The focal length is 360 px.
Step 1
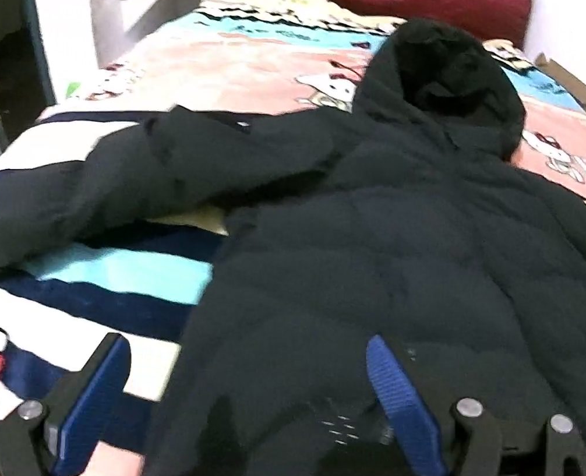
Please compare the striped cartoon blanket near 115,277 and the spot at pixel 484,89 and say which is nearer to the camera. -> striped cartoon blanket near 115,277
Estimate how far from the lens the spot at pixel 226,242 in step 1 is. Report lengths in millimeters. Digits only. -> 286
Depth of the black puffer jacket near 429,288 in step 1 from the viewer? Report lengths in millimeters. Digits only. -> 263
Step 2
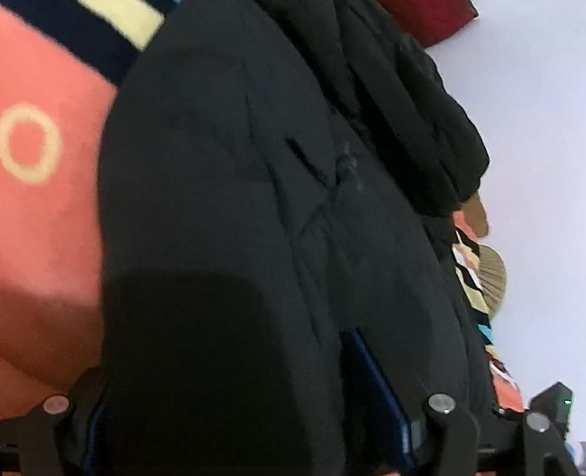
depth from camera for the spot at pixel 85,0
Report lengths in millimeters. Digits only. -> 122
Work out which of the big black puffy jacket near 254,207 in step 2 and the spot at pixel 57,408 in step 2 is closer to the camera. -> spot at pixel 57,408 in step 2
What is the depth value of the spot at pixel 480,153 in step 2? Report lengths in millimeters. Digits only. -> 322
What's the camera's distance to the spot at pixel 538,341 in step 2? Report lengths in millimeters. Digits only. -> 825
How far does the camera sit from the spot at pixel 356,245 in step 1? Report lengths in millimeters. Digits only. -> 295
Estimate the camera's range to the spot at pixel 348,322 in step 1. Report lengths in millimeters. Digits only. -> 224
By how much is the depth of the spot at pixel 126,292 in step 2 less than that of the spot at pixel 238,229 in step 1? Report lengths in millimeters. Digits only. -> 208
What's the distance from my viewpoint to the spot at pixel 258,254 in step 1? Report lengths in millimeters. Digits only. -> 267
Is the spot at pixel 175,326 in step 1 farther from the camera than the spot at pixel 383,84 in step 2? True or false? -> False
